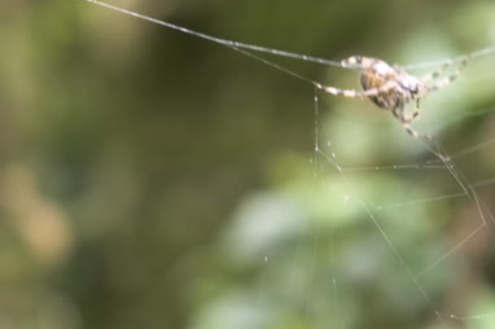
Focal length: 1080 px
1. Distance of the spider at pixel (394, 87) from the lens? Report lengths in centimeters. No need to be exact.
19 centimeters
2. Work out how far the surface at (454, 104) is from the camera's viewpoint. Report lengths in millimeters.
169 millimeters
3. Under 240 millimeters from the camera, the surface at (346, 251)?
yes
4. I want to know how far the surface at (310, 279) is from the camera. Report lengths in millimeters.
179 millimeters
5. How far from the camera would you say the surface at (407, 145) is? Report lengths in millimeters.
177 millimeters
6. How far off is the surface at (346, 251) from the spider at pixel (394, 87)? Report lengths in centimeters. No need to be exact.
3 centimeters
